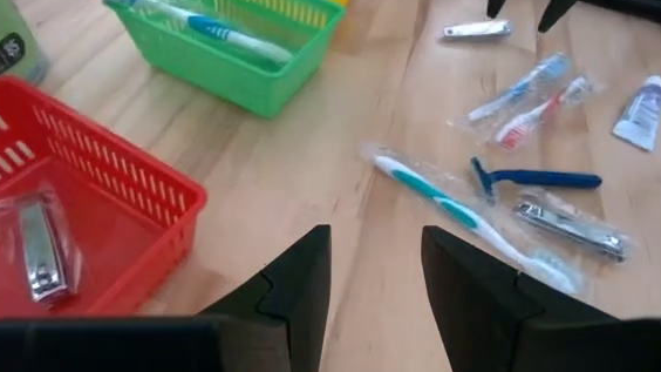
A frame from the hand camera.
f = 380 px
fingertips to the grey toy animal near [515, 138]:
Not in the image
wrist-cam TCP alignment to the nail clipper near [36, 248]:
7 in left, then 2 in down
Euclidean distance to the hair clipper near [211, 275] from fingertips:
Not in view
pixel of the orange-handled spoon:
No orange-handled spoon in view
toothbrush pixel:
[189, 18]
